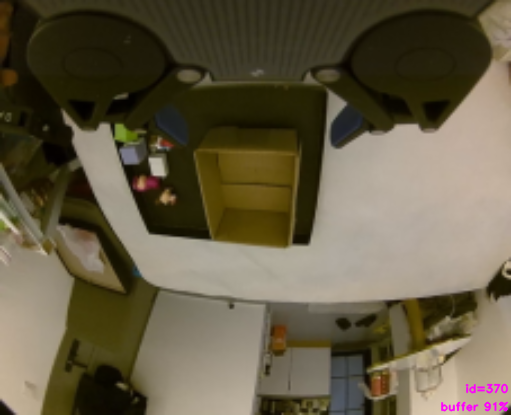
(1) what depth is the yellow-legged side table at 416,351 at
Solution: 597 mm
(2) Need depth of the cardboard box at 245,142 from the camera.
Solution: 325 mm
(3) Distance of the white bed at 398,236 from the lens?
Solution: 518 mm
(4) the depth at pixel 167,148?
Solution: 414 mm
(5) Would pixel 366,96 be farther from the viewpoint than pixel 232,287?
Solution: Nope
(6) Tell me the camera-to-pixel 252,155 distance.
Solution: 411 mm
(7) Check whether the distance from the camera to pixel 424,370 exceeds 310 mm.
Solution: Yep
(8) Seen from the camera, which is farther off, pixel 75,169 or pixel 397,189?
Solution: Pixel 75,169
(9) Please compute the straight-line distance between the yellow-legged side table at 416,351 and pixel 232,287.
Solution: 737 mm
